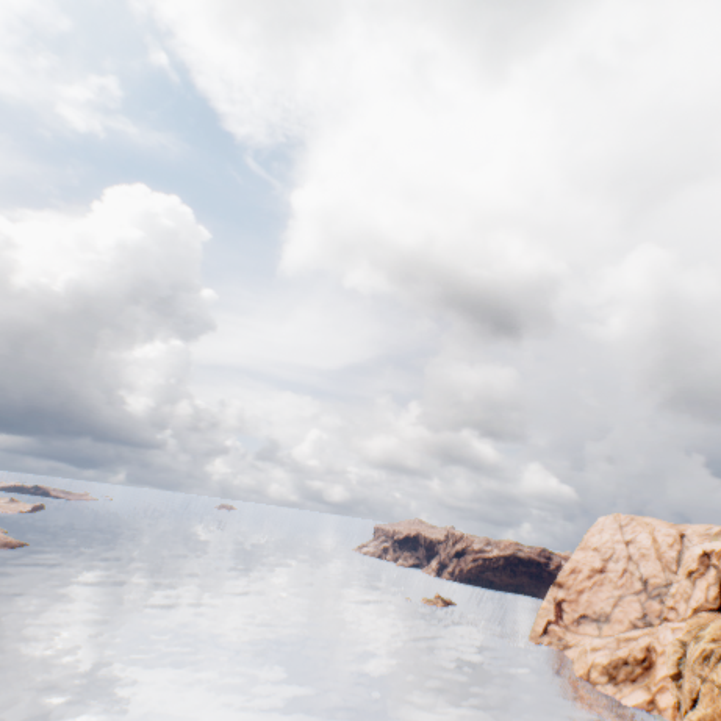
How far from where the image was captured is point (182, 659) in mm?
70555

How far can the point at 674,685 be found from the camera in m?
64.8

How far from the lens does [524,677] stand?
260 ft

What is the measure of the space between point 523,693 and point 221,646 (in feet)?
145

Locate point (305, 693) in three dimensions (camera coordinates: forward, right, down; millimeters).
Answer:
(64036, -6090, 40493)

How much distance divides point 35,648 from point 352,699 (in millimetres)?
40501

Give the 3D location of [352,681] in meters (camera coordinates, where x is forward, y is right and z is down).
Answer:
(69.70, -0.41, 42.79)

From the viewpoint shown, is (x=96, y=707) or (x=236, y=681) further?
(x=236, y=681)

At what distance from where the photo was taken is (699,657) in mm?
61520

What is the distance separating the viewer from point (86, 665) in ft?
213

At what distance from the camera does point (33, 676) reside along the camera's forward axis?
198ft

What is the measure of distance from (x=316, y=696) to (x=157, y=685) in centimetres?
1844

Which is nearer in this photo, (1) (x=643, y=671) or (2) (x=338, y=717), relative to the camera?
(2) (x=338, y=717)

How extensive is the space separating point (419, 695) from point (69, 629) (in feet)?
165

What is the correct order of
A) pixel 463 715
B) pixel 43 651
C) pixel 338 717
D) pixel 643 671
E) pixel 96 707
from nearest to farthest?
1. pixel 96 707
2. pixel 338 717
3. pixel 463 715
4. pixel 43 651
5. pixel 643 671

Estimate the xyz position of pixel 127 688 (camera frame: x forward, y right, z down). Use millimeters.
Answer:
(59802, -25277, 36213)

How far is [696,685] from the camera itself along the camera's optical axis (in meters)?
60.2

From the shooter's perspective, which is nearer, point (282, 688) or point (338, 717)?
point (338, 717)

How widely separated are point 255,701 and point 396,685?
66.0ft

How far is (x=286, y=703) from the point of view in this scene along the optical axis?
60744 millimetres

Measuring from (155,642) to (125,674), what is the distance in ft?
42.6

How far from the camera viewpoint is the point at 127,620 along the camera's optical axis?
84.5 metres

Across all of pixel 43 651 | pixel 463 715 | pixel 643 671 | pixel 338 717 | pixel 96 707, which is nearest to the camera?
pixel 96 707
